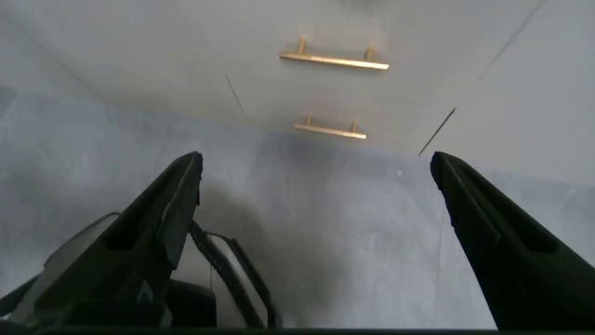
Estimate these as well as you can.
What's the z-distance of the spot at (429,17) from the camera in millimeters?
Answer: approx. 375 millimeters
the spot at (99,114) or the spot at (312,297) nearer to camera
Answer: the spot at (312,297)
Is the spot at (78,76) in excess of 1600 millimeters from the lens? Answer yes or no.
Answer: no
From this vantage point, how far off is the spot at (556,128) in millimeters?
Answer: approx. 538 millimeters
Depth to the spot at (70,214), please. In millimeters, please.
Answer: approx. 845 millimeters
Depth to the spot at (423,212), please. In millimeters, please.
Answer: approx. 759 millimeters
